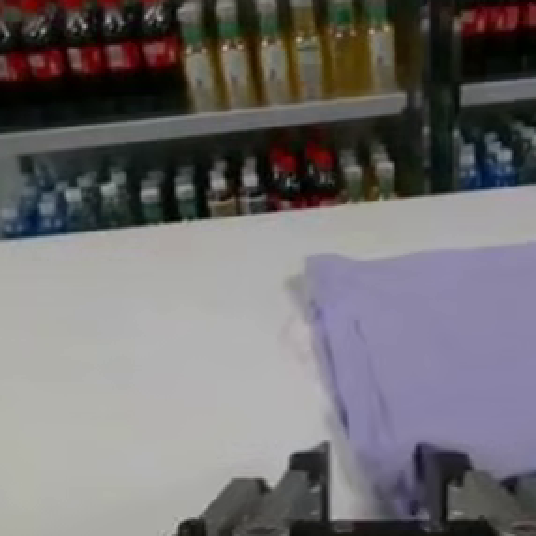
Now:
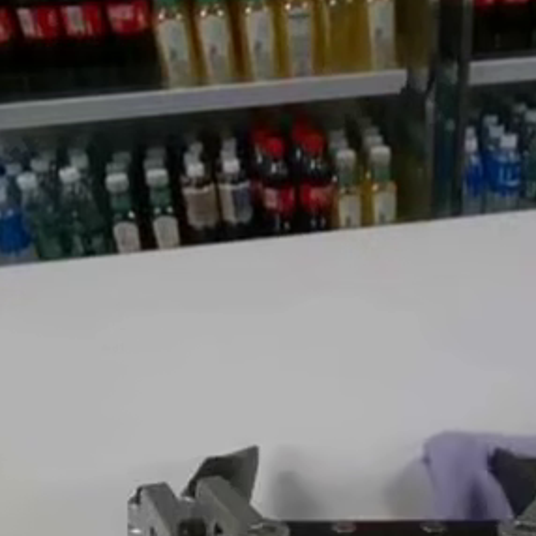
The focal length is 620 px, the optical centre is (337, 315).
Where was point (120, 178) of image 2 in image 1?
[153, 192]
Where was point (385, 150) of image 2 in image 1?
[389, 165]
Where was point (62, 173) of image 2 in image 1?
[103, 188]
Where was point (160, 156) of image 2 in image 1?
[189, 173]
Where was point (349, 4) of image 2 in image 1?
[353, 37]
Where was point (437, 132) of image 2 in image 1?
[433, 148]
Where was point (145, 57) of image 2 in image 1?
[175, 86]
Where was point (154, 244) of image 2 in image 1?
hidden
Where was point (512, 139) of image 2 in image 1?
[507, 154]
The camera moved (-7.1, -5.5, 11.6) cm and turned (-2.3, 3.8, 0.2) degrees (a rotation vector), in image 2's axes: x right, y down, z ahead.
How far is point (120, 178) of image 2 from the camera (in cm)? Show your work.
Match in image 1: (153, 192)
Lens distortion: small
With the camera's turn undone = (153, 192) rotated by (2.3, -3.8, -0.2) degrees = (105, 164)
Disparity in x = 105 - 120 = -15 px
Pixels from centre = 105 - 337 = -232 px
Depth = (focal length * move right - pixels from centre * move ahead) / disparity = (620 * (-7.1) - (-232) * 11.6) / (-15) = (-4402 - (-2691.2)) / (-15) = -1710.8 / (-15) = 114.1 cm
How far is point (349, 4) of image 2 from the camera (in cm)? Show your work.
Match in image 1: (353, 37)
Lens distortion: small
With the camera's turn undone = (353, 37) rotated by (2.3, -3.8, -0.2) degrees = (311, 6)
Disparity in x = 311 - 349 = -38 px
Pixels from centre = 311 - 337 = -26 px
Depth = (focal length * move right - pixels from centre * move ahead) / disparity = (620 * (-7.1) - (-26) * 11.6) / (-38) = (-4402 - (-301.6)) / (-38) = -4100.4 / (-38) = 107.9 cm
